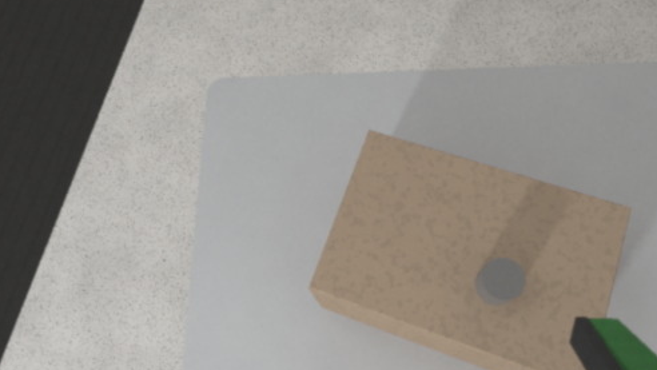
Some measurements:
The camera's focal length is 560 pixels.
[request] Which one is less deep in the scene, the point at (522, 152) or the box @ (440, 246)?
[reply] the box @ (440, 246)
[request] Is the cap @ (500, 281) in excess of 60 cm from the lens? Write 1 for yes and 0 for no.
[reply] 0
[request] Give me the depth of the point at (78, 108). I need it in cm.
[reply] 126.9 cm
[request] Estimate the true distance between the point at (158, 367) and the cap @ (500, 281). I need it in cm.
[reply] 24.9 cm
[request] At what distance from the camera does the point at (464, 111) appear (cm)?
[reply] 44.7 cm
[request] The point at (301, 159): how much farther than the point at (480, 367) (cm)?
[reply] 6.2 cm
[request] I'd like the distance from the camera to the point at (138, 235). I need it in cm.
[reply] 43.3 cm
